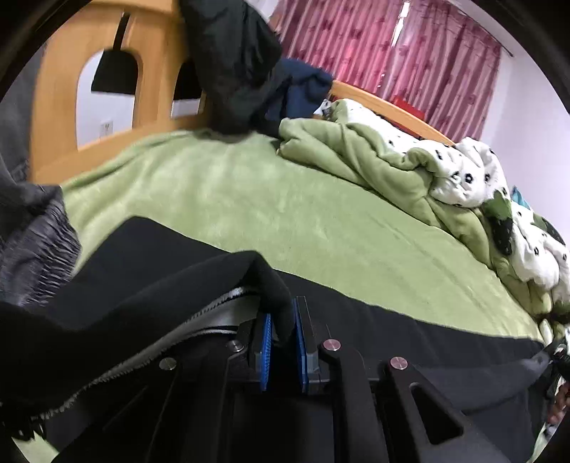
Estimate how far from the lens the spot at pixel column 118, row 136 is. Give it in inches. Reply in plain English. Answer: It's roughly 10.9 inches from the lens.
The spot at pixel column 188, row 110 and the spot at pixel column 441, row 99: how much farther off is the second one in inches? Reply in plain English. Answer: Depth difference is 32.7 inches.
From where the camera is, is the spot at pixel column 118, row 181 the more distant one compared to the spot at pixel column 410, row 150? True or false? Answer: False
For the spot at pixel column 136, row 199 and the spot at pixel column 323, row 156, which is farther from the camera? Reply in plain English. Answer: the spot at pixel column 323, row 156
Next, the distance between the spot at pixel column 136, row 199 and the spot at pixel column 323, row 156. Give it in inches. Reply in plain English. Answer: Looks like 15.9 inches.
